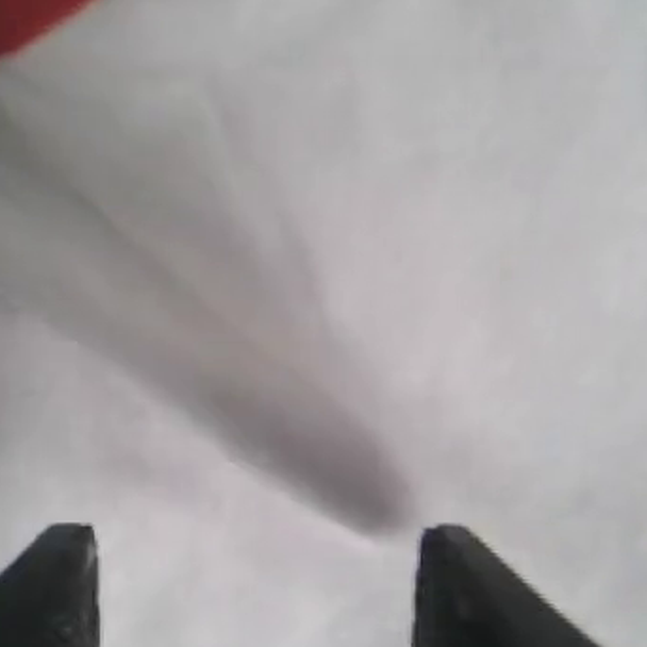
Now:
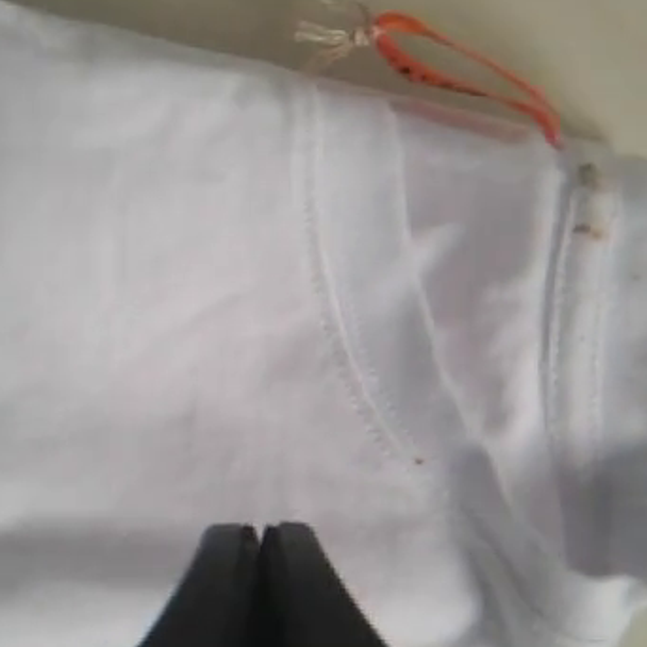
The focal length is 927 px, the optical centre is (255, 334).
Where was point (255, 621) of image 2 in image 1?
on the gripper
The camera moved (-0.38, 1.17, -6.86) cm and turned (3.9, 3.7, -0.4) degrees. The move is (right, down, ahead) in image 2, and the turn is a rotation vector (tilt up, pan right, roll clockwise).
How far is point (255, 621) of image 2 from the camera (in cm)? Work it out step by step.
In image 1: it moves with the camera, so can't triangulate
Depth ~ 9.5 cm
